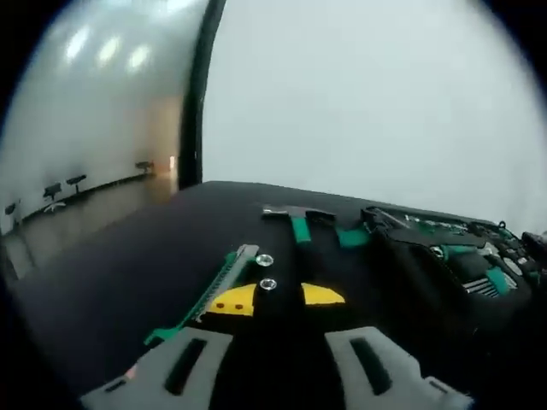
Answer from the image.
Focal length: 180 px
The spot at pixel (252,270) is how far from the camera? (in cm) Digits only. 13.8
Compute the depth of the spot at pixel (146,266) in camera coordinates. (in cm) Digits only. 12.8
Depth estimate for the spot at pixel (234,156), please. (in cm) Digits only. 49.5
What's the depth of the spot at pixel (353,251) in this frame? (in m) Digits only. 0.195
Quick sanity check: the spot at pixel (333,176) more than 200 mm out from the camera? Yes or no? yes
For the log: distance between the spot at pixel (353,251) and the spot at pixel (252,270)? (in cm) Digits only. 12.3
